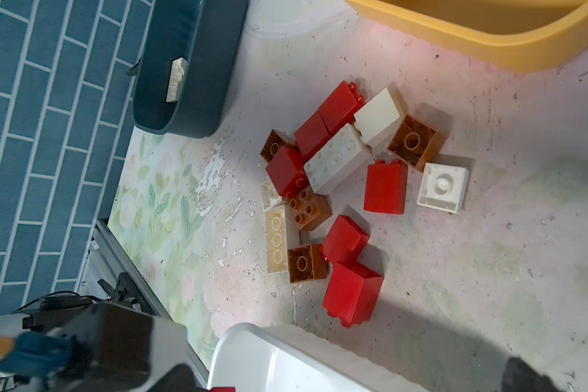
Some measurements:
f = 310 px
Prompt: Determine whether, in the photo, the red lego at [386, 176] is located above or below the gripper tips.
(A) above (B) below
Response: (A)

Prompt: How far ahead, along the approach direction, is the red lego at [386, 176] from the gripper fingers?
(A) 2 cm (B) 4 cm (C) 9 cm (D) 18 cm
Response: (D)

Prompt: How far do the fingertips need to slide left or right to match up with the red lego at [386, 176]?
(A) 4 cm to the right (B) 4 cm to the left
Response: (A)

